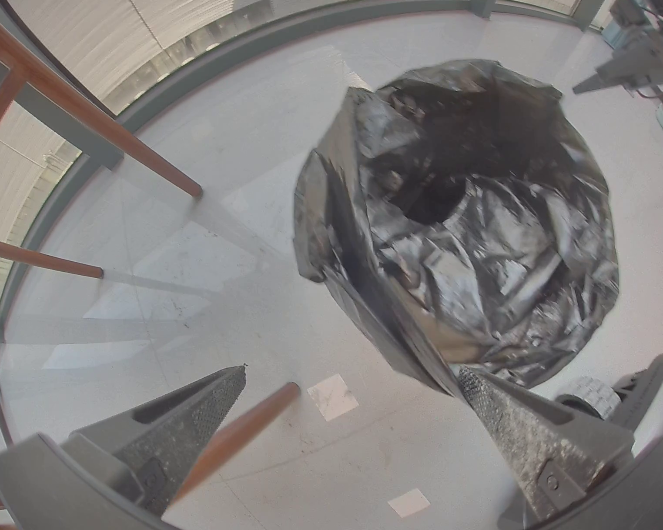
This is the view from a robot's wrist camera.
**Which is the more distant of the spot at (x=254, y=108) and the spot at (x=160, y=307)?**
the spot at (x=254, y=108)

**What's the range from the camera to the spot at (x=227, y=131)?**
435 millimetres

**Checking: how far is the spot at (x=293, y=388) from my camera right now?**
311 millimetres

